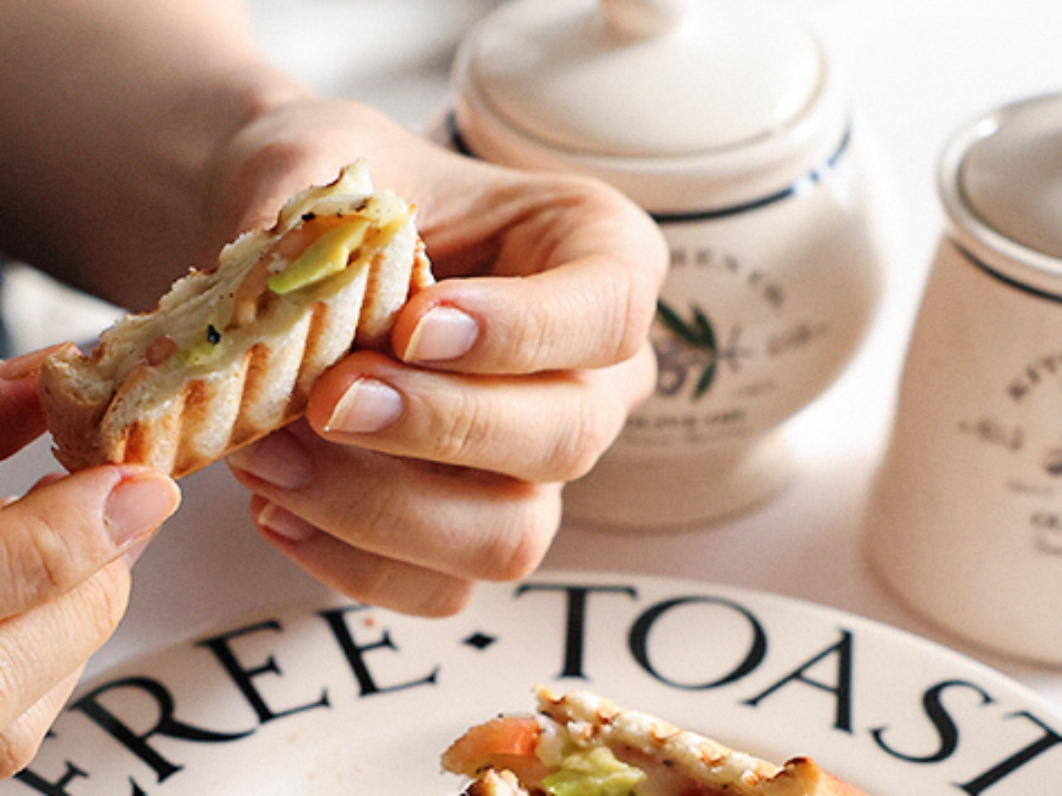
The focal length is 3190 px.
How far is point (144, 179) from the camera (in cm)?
82.1
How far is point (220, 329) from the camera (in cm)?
62.0
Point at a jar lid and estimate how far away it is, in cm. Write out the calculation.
Location: (651, 81)
Endpoints: (459, 59), (839, 103)
Size in pixels = √((839 - 459)² + (103 - 59)²) = 383 px
Actual size ≈ 8.8 cm
Depth = focal length × actual size / size in pixels = 3190 × 8.8 / 383 = 73.3 cm
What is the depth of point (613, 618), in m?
0.74
